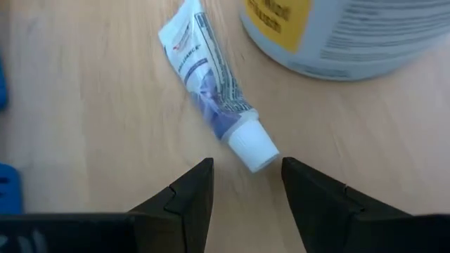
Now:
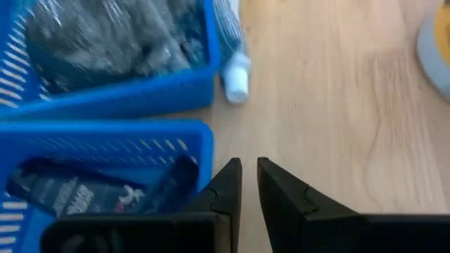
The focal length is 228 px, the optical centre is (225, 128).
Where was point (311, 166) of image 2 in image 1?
[121, 148]
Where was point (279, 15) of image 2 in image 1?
out of view
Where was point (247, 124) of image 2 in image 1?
[52, 121]
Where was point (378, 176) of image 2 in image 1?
[189, 137]
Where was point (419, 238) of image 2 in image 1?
on the gripper
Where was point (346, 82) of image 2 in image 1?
[151, 43]
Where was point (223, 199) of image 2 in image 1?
on the gripper
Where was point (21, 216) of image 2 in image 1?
out of view
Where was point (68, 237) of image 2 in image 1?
on the gripper
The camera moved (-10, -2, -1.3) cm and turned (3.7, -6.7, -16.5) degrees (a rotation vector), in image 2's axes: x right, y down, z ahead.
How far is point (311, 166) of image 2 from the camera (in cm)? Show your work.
Match in image 1: (121, 148)
Lens distortion: small
Without the rotation = (121, 148) rotated by (-3.7, 6.7, 16.5) degrees = (148, 136)
Disparity in x = 148 - 311 = -163 px
Pixels from centre = 148 - 225 = -77 px
Depth = (focal length * move right - pixels from centre * move ahead) / disparity = (228 * (-10) - (-77) * (-1.3)) / (-163) = (-2280 - 100.1) / (-163) = -2380.1 / (-163) = 14.6 cm
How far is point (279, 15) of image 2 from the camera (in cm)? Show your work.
Match in image 1: out of view, so can't triangulate
Estimated depth ~ 19.2 cm
